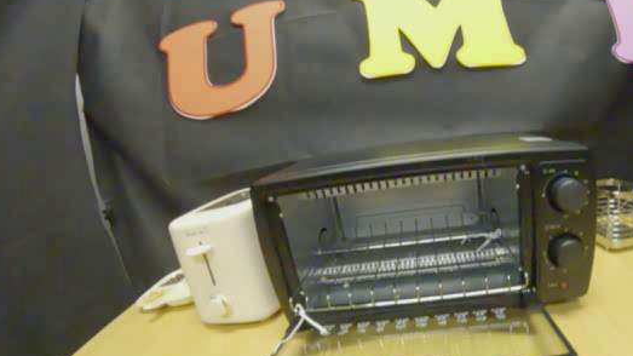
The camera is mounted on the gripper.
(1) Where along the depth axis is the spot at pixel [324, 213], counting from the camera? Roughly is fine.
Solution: It's about 54 cm away.
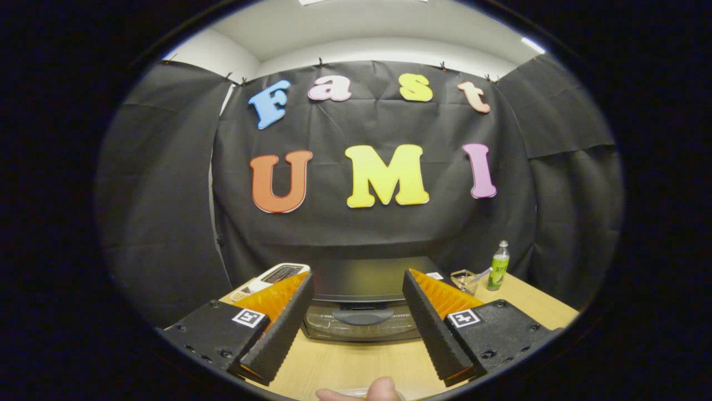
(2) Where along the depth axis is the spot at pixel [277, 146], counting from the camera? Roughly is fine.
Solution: It's about 72 cm away.
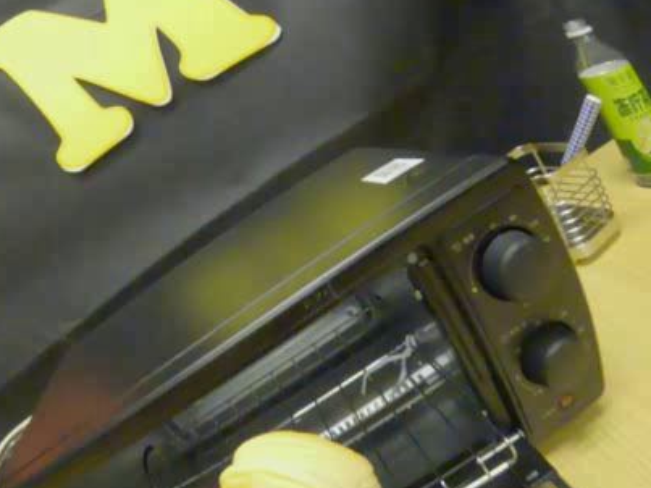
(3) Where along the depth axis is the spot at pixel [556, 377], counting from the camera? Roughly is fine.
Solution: It's about 23 cm away.
